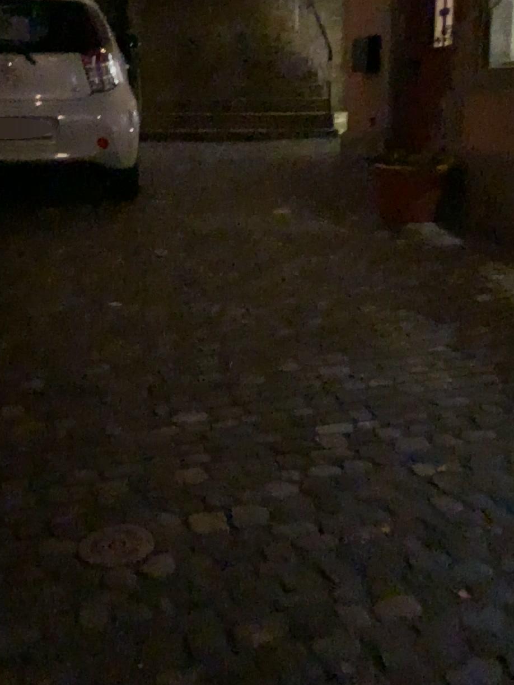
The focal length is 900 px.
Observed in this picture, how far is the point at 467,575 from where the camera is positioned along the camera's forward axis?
2136 mm

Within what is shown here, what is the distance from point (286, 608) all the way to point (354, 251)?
2.98 m

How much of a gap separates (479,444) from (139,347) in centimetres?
143

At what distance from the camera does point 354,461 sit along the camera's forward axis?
2674mm

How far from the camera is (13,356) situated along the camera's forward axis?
349 cm

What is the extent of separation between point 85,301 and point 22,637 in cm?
229

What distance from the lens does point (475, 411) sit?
2975mm

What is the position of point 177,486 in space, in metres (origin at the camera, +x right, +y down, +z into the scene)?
(-0.22, 0.40, 2.56)

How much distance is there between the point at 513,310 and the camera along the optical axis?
155 inches

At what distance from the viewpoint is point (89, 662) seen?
1.90 m

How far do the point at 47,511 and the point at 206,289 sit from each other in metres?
1.94

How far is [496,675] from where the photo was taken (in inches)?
72.0

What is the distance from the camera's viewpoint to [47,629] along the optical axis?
6.56ft

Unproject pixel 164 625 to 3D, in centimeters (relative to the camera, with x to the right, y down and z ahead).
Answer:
(-20, 61, 201)

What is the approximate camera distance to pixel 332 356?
3.44 metres

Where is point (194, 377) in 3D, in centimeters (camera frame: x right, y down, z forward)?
(-23, 13, 327)
